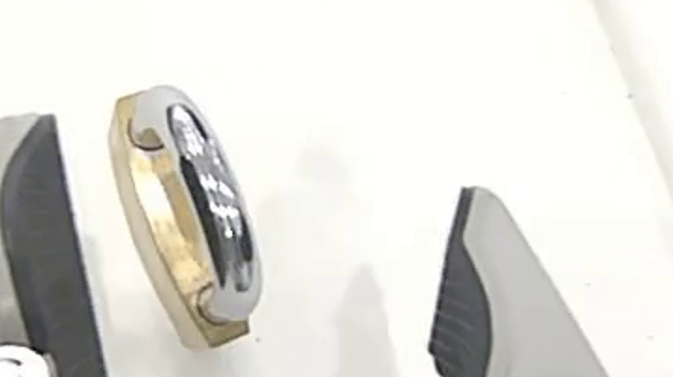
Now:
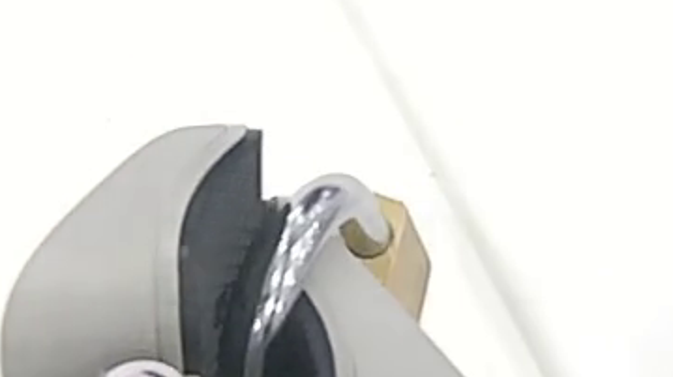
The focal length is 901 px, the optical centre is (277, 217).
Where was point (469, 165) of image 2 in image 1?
[668, 93]
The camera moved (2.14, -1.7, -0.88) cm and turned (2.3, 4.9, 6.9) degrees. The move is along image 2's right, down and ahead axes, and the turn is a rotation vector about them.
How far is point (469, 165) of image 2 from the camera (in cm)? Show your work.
Same point in image 1: (668, 93)
Lens distortion: small
With the camera's turn undone = (668, 93) rotated by (-2.3, -4.9, -6.9) degrees = (563, 93)
Disparity in x = 563 - 469 = 94 px
Pixels from centre = 563 - 277 = 286 px
Depth = (focal length · move right - pixels from centre · move ahead) / disparity = (901 · 2.14 - 286 · (-0.88)) / 94 = (1928.14 - (-251.68)) / 94 = 2179.82 / 94 = 23.2 cm
